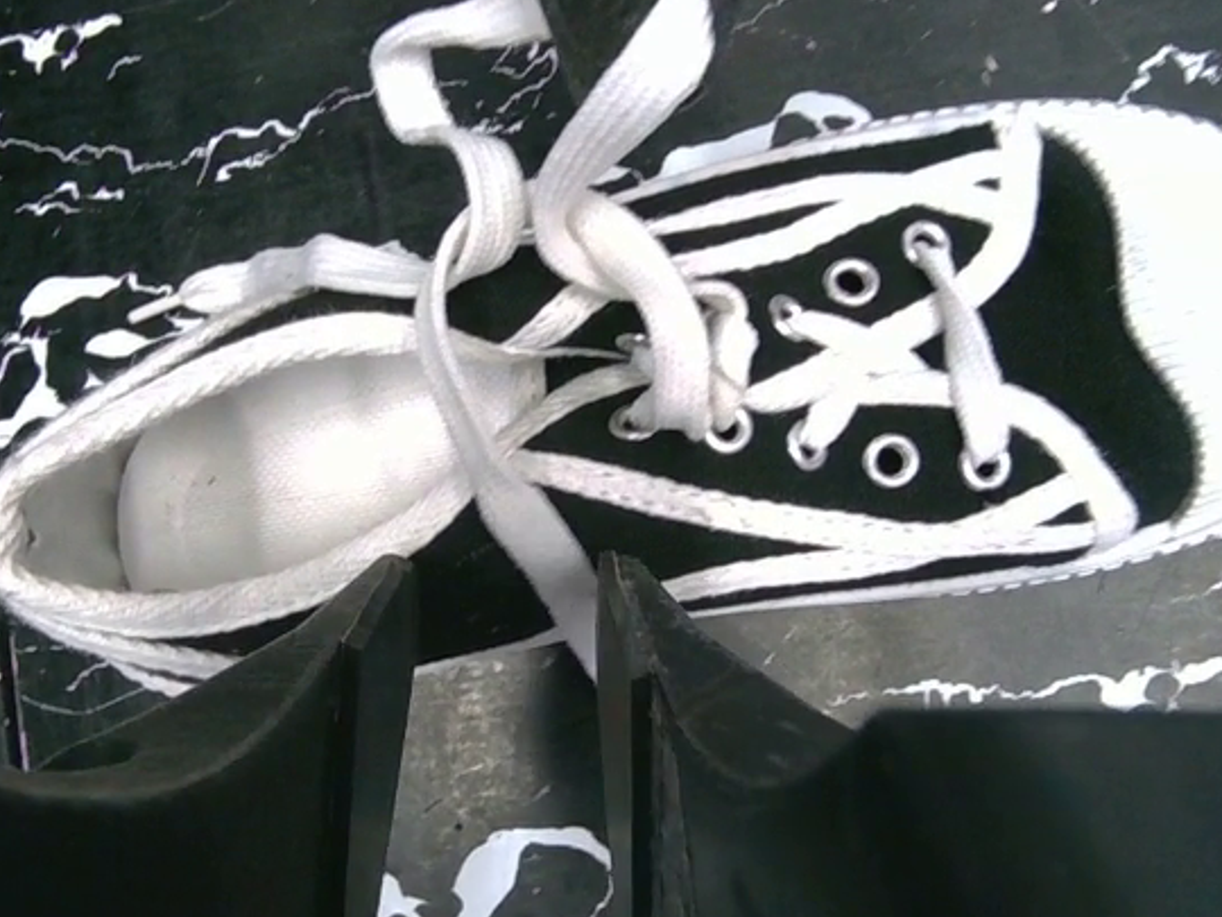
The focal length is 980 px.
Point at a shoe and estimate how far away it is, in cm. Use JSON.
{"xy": [1019, 324], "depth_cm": 16.7}
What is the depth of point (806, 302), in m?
0.164
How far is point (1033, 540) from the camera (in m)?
0.160
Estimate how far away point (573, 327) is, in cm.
15.2
